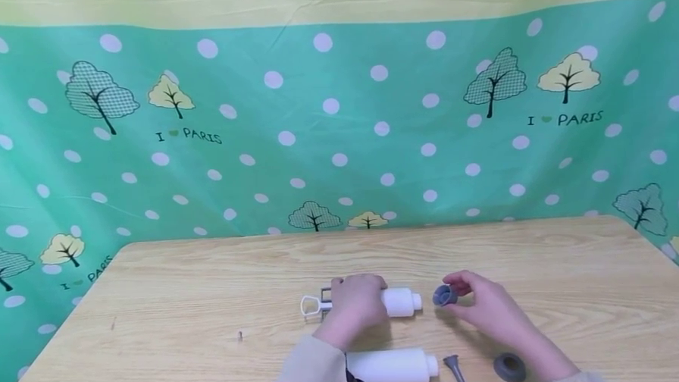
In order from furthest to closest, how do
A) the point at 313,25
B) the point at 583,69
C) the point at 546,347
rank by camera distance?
the point at 583,69 > the point at 313,25 > the point at 546,347

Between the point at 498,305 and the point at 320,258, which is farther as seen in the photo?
the point at 320,258

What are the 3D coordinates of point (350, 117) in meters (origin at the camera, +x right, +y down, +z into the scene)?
(0.017, -0.128, 0.548)

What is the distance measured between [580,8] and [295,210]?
0.559 metres

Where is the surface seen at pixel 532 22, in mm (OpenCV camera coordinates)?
(275, -265, 492)

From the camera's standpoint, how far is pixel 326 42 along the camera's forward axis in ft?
1.578

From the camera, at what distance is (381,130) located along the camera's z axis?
57.4 centimetres

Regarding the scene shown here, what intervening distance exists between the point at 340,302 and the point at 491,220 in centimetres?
40.6

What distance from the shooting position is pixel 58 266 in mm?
621

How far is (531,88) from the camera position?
0.561m

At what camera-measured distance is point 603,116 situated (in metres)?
0.567

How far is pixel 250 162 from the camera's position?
59.4cm

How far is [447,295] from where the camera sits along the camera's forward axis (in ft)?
1.691

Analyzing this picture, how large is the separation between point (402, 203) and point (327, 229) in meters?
0.164

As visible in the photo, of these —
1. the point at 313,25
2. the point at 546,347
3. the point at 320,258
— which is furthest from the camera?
the point at 320,258

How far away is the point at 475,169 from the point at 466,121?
0.103 m

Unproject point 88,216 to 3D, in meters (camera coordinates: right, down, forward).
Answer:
(-0.470, 0.053, 0.655)

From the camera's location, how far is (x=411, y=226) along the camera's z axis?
714 millimetres

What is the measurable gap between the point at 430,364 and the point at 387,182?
1.003 ft

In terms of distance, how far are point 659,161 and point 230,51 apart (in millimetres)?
709

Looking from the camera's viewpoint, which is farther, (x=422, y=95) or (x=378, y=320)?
(x=422, y=95)

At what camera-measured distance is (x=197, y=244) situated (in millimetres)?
709

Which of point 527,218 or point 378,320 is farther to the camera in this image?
point 527,218
